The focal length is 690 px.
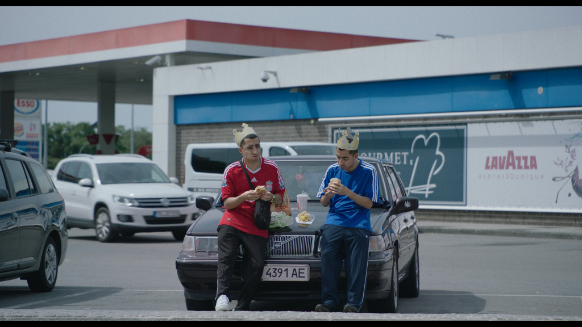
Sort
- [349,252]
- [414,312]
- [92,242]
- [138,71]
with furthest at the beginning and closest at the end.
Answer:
[138,71] → [92,242] → [414,312] → [349,252]

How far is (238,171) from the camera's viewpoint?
5965 millimetres

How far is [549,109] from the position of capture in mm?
17578

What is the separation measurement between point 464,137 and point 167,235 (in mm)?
8679

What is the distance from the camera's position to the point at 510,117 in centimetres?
1831

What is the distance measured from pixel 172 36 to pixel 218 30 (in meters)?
1.74

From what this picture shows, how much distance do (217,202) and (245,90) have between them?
17486mm

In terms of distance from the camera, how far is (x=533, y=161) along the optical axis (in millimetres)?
17891

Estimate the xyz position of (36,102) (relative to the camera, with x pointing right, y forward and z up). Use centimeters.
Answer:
(-1798, 4847, 432)

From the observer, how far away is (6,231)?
23.6 feet

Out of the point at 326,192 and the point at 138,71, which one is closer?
the point at 326,192

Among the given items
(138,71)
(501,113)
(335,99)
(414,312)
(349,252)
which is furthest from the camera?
(138,71)

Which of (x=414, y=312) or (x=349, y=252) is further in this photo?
(x=414, y=312)

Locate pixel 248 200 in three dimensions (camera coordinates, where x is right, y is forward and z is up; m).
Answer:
(-0.36, 5.79, -0.31)

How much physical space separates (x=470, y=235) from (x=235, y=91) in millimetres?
10874

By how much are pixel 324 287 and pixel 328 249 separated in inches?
12.2

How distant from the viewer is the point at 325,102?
2214cm

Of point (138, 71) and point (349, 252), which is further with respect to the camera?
point (138, 71)

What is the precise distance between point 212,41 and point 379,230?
2093cm

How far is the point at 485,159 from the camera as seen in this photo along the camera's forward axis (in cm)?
1884

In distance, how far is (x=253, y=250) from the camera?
565 centimetres

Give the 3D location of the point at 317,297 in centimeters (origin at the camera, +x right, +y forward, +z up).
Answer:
(22, 567, -111)

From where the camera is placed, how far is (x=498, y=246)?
13.9 metres
